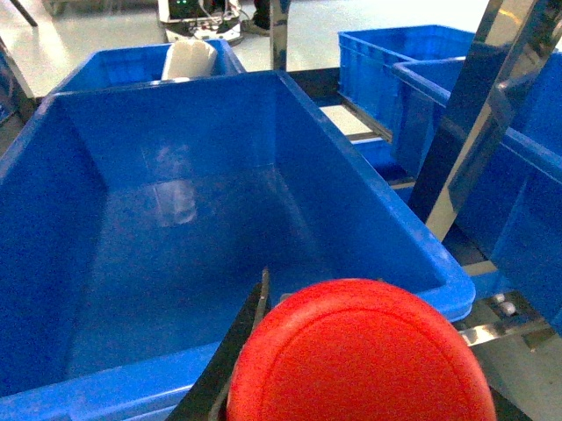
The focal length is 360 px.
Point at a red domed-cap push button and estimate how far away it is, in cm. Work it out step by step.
Pixel: (356, 350)
Opposite edges: (242, 350), (469, 350)
Size in pixels = 469 − 242 = 227 px
Actual size ≈ 3.9 cm
Distance from the camera = focal length × actual size ÷ size in pixels = 360 × 3.9 ÷ 227 = 6.2 cm
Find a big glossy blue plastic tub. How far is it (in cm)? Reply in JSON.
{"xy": [147, 208], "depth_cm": 57.2}
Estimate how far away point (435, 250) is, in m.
0.246
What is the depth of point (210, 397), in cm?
6.2
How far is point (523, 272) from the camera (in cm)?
41.5
